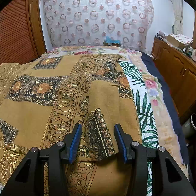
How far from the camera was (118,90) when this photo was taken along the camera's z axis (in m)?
0.156

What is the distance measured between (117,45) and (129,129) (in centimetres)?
174.0

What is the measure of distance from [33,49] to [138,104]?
1450mm

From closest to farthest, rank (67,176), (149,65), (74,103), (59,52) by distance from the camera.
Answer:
(67,176) → (74,103) → (149,65) → (59,52)

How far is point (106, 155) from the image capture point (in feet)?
0.266

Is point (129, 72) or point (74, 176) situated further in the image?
point (129, 72)

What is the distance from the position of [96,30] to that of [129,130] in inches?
78.33

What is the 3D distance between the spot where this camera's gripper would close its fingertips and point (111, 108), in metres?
0.033

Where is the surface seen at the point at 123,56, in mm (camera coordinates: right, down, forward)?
(283, -475, 971)

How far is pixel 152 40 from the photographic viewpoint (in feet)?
4.754

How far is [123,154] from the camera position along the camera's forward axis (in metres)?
0.067

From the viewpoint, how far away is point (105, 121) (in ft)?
0.355

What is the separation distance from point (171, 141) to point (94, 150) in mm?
494

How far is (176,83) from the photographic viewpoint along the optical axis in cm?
90.6

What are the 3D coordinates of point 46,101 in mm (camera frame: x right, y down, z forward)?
(-98, 6, 160)

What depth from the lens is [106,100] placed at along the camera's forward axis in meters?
0.134

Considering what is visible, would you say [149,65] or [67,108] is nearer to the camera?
[67,108]

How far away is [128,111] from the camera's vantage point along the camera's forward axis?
138 mm

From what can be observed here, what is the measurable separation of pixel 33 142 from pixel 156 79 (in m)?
0.843

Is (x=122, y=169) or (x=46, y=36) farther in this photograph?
(x=46, y=36)

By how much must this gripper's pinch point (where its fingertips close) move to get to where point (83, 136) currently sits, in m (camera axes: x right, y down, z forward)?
(-0.020, 0.007, -0.013)

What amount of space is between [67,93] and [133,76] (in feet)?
0.520

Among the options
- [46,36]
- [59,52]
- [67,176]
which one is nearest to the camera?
[67,176]

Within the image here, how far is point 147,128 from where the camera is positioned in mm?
134

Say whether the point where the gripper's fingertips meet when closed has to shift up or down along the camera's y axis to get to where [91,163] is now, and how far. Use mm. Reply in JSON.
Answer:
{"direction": "down", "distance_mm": 34}

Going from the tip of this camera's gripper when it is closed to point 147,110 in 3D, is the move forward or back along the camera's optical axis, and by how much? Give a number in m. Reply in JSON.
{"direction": "forward", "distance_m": 0.031}

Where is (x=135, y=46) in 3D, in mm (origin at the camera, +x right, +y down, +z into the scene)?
(760, -1053, 1615)
